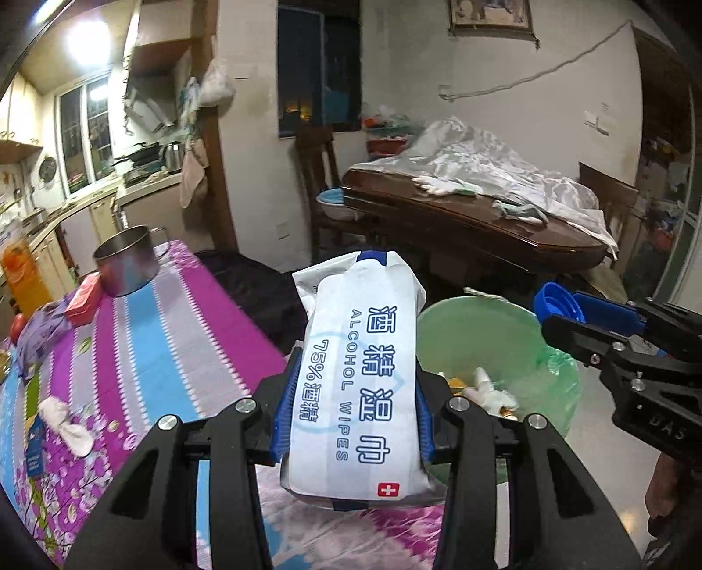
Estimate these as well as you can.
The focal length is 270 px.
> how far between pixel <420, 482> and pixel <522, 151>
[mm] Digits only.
1843
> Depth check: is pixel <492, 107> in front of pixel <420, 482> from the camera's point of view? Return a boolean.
False
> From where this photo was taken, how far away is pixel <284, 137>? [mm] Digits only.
1347
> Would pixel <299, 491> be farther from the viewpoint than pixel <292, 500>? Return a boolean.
False
